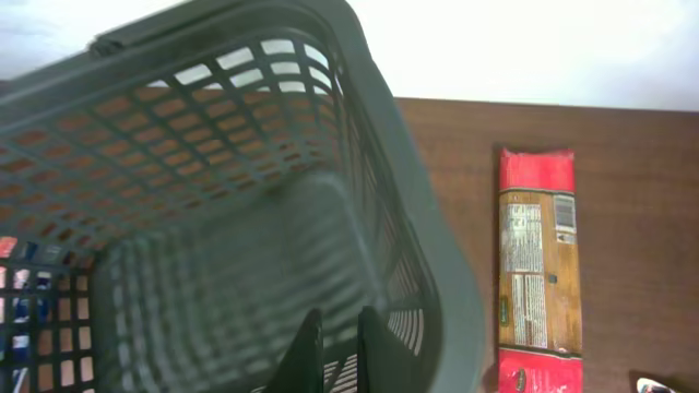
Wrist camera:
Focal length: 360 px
In camera coordinates, the surface at (x=564, y=79) has a depth of 44.0 centimeters.
Of the surface at (x=453, y=154) and the surface at (x=30, y=205), the lower depth value goes to the surface at (x=30, y=205).
Between the surface at (x=697, y=271) and the surface at (x=293, y=265), the distance is 46.6 centimeters.
Relative to the surface at (x=156, y=102), the surface at (x=293, y=265) is further back by 14.2 centimeters.
